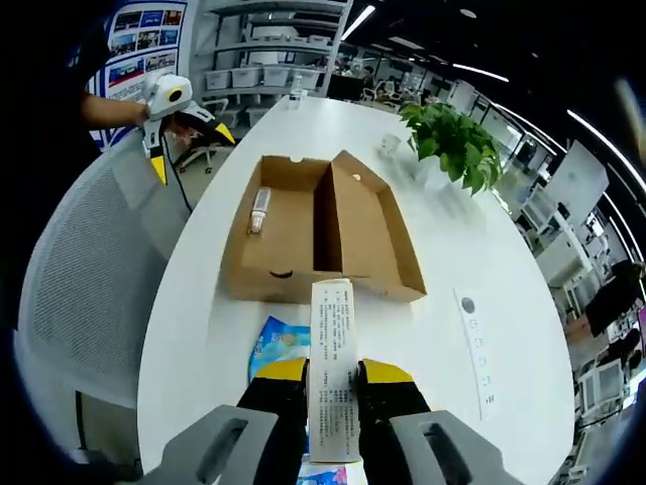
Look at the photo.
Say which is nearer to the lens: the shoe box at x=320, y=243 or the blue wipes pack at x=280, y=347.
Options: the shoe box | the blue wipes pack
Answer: the blue wipes pack
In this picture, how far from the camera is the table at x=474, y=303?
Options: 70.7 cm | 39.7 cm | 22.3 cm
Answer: 39.7 cm
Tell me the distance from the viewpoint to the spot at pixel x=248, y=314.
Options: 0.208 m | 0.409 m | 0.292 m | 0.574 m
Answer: 0.292 m
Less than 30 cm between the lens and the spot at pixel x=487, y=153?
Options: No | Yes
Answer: No
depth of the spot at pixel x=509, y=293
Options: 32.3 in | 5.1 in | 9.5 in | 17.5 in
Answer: 17.5 in
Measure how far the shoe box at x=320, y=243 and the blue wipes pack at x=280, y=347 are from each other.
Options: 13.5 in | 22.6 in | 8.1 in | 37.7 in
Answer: 8.1 in
